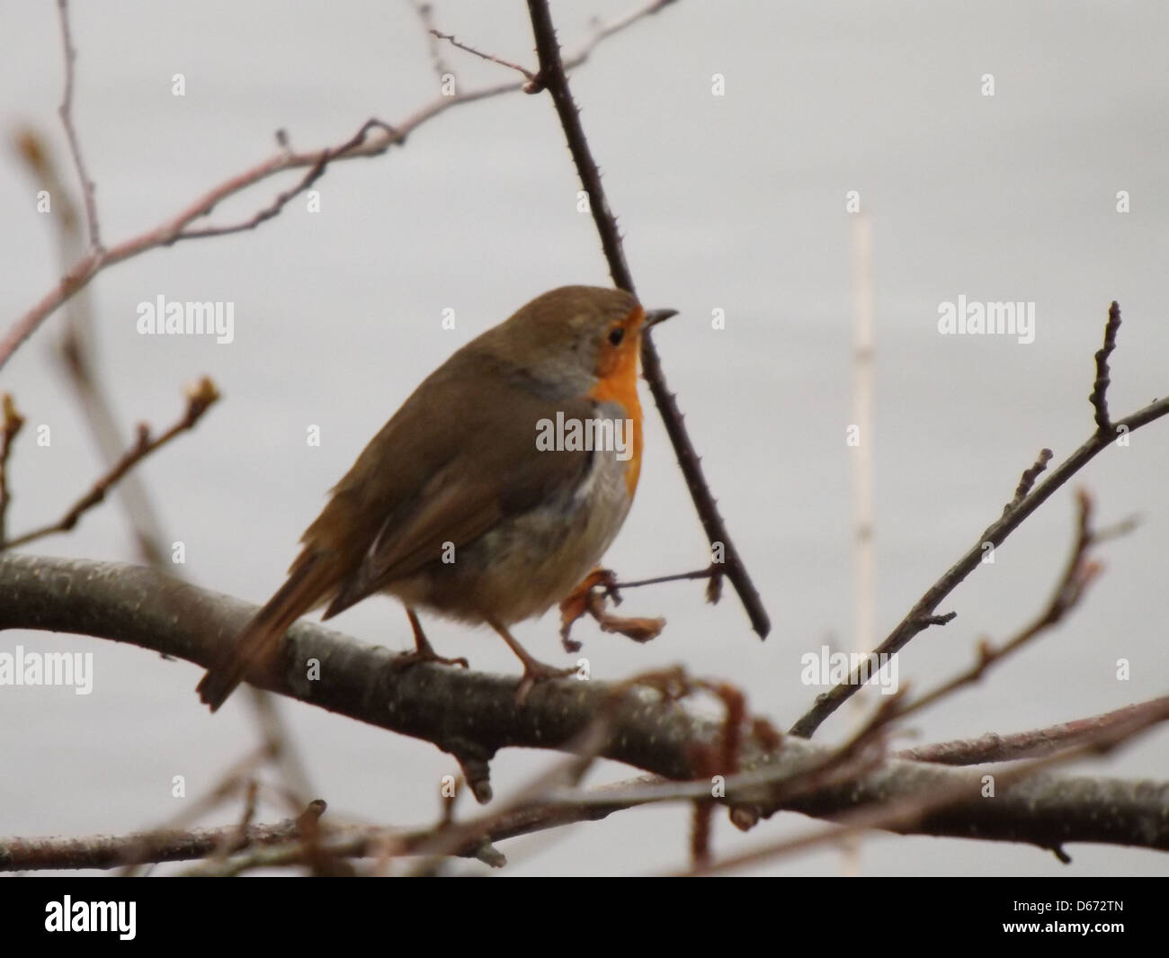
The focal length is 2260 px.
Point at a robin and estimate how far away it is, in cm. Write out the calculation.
Position in the image: (482, 483)
Opposite edges: (211, 708), (674, 311)
Span in the image = sqrt((674 - 211)**2 + (708 - 311)**2) = 610 px
Actual span ~ 13.3 cm
Distance from the camera = focal length * actual span / span in the image = 2260 * 13.3 / 610 = 49.3 cm
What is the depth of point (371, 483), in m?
0.486
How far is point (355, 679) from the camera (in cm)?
42.6
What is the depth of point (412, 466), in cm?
48.7
